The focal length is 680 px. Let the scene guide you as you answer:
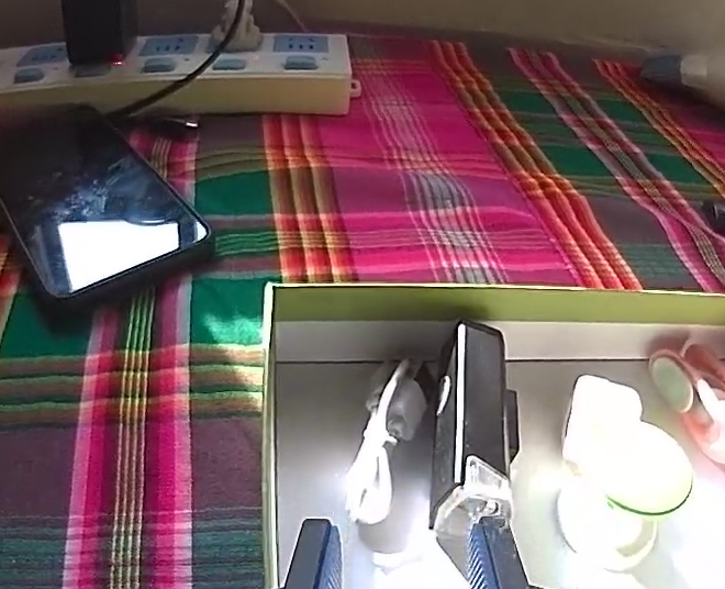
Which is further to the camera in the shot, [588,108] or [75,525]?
[588,108]

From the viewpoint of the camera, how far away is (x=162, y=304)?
0.25 metres

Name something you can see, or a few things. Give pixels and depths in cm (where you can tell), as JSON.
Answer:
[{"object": "black power bank", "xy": [472, 422], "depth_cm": 18.8}, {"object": "coiled white cable", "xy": [388, 433]}, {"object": "plaid-covered worktop", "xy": [459, 169], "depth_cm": 35.3}, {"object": "dark smartphone", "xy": [97, 219], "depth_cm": 28.0}, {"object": "power strip", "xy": [152, 81], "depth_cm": 36.2}, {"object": "small white case", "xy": [608, 417], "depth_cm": 19.2}]

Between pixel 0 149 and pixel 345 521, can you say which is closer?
pixel 345 521

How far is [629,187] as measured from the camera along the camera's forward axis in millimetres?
364

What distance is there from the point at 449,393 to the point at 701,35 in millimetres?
524

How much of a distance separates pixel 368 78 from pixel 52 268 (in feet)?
0.85

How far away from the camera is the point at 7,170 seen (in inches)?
12.11

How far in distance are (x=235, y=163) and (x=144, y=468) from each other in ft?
0.59

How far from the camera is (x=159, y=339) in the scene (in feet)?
0.79

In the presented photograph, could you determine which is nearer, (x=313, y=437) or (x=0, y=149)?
(x=313, y=437)

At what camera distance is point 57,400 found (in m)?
0.22

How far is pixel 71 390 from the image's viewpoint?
219 mm

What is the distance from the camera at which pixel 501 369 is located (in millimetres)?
206

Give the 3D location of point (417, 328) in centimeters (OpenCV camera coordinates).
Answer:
(1.9, 1.1, 22.9)

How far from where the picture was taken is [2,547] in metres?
0.17

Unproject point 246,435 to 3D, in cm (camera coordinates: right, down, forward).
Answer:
(-3.8, 4.5, 21.2)

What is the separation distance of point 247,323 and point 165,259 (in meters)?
0.05
